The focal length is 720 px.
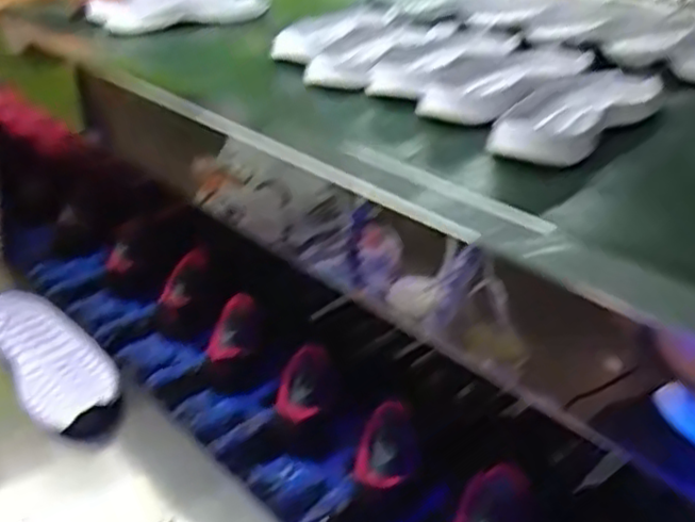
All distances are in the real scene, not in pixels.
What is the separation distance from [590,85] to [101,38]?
0.604 m

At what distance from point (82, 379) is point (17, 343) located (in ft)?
0.419

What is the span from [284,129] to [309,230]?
1.333 feet

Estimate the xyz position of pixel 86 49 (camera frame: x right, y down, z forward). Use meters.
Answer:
(-0.335, -0.271, 0.924)

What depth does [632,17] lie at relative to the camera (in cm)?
83.2

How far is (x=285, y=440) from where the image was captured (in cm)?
76.4

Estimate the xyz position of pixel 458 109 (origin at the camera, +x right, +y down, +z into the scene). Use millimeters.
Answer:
(91, -125, 597)

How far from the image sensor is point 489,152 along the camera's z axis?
1.775 ft

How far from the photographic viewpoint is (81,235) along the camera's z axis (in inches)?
46.01

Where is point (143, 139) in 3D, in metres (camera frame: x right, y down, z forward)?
(-0.447, -0.267, 1.578)

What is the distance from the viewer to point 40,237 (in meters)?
1.149

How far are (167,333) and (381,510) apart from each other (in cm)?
38.2

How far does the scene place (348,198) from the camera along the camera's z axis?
3.557 feet

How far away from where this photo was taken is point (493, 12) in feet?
3.078

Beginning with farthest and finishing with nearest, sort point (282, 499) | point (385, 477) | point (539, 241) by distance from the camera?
point (282, 499), point (385, 477), point (539, 241)

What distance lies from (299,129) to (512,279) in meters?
0.432

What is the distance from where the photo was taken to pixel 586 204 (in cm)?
48.1

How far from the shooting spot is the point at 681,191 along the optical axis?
0.500 m

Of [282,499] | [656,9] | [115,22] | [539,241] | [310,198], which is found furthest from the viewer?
[310,198]

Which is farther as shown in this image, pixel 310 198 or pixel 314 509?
pixel 310 198

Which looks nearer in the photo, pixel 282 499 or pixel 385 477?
pixel 385 477

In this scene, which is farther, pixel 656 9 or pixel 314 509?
pixel 656 9

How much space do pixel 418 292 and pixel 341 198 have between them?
26.1 centimetres
